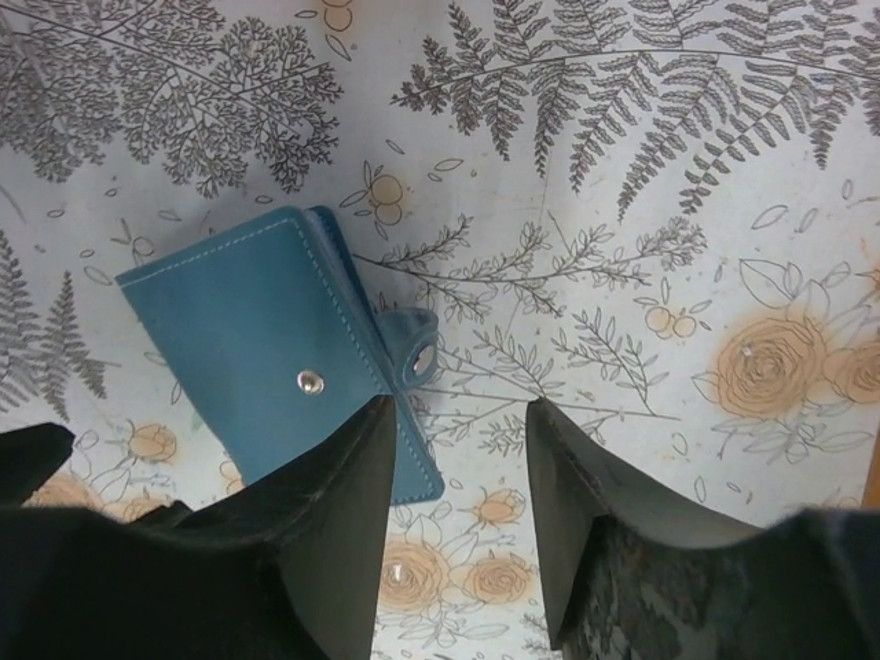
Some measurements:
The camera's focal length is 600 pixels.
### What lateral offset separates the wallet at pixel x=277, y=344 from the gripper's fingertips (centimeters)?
I'd say 5.6 cm to the left.

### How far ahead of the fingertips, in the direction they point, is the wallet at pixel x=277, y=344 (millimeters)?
33 mm more.

